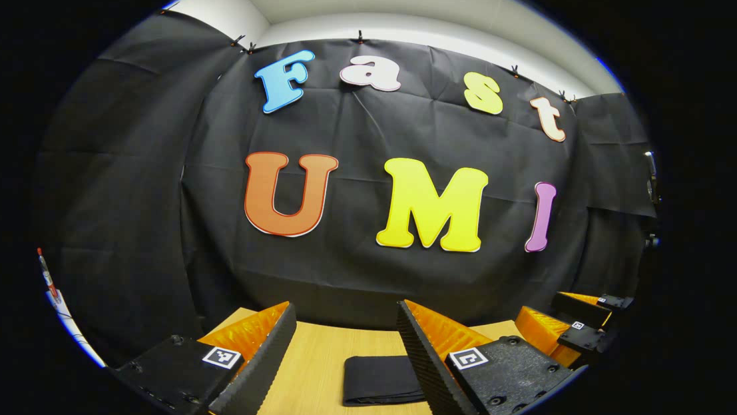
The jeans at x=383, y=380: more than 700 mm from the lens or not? No.
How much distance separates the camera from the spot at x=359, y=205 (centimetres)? The camera is 62.1 cm from the spot at x=359, y=205.
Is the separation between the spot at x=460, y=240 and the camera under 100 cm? Yes.
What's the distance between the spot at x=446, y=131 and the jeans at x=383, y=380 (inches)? Around 32.5 in, point to point.
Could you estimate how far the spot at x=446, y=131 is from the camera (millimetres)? About 632 mm from the camera.
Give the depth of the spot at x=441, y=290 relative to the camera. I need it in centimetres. 60.7 cm from the camera.
